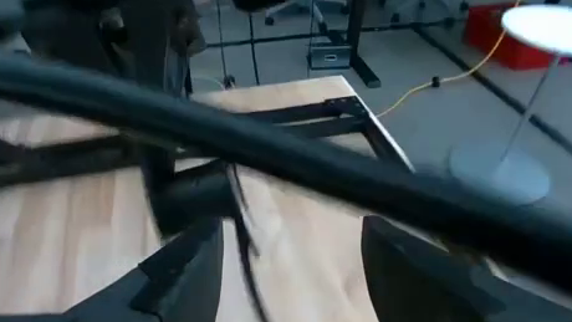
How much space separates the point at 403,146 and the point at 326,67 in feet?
2.615

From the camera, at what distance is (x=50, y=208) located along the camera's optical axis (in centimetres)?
53.9

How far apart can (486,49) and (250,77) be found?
158.2 cm

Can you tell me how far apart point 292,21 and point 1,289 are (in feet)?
9.277

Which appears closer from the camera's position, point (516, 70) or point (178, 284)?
point (178, 284)

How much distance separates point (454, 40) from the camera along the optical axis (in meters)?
2.849

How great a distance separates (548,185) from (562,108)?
0.711 meters

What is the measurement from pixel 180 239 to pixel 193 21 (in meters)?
0.138

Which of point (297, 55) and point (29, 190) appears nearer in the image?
point (29, 190)

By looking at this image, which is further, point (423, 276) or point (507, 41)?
point (507, 41)

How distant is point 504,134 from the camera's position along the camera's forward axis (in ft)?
6.684

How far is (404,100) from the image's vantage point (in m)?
2.253

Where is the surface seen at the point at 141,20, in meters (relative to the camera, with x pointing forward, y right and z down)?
(0.177, -0.066, -0.064)

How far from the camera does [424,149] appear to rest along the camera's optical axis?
192.7cm

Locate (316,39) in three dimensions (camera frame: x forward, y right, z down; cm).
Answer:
(275.6, 20.3, -83.0)

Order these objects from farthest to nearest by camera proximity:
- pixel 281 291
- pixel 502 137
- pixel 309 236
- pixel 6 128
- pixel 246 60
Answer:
pixel 246 60 → pixel 502 137 → pixel 6 128 → pixel 309 236 → pixel 281 291

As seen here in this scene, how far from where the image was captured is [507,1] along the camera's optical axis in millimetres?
3167

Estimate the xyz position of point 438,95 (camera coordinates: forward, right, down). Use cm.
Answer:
(230.5, 84.7, -36.9)

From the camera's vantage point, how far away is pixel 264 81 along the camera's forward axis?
2.341 metres

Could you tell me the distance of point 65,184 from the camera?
0.576m

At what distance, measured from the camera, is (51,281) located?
1.482 ft

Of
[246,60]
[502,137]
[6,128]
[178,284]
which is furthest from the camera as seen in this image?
[246,60]

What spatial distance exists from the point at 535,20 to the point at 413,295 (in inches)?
65.85
